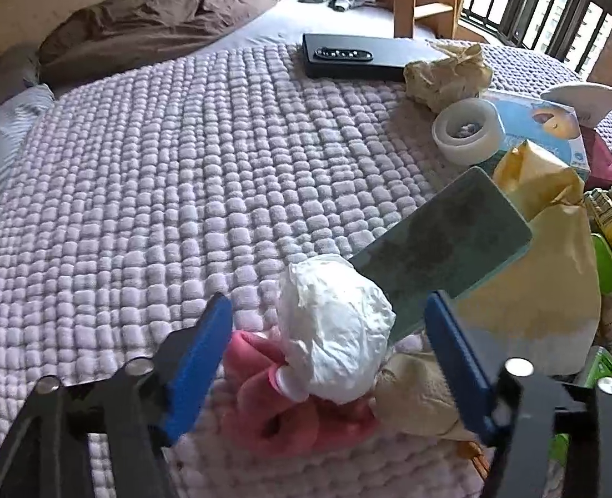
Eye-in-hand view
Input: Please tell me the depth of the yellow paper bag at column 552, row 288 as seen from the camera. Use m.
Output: 0.113 m
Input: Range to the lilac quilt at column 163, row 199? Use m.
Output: 0.184 m
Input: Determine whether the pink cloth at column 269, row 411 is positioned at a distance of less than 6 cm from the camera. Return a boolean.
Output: False
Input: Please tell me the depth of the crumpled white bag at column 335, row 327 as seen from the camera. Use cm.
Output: 9.9 cm
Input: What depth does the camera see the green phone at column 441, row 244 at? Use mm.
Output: 126 mm
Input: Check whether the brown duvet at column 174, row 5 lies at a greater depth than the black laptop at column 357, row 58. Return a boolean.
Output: True
